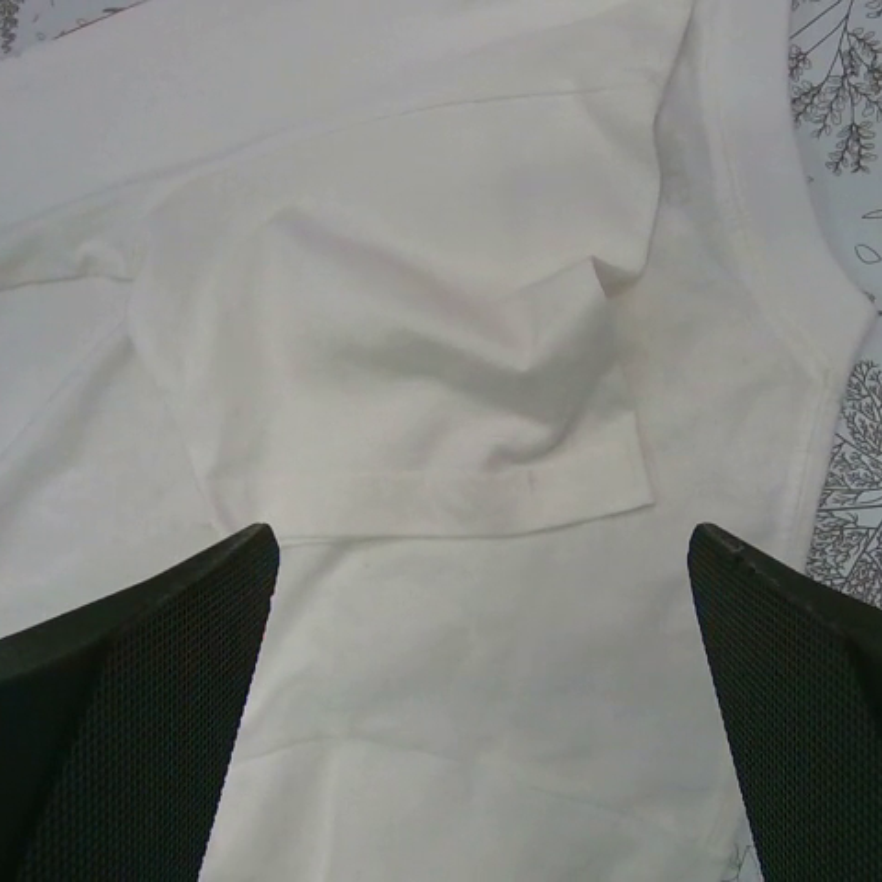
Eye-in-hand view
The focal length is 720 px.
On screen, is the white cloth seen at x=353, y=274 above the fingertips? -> yes
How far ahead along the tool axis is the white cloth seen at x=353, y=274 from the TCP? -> ~16 centimetres
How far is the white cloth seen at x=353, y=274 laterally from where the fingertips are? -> 5 centimetres to the left
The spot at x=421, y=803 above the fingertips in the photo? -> no
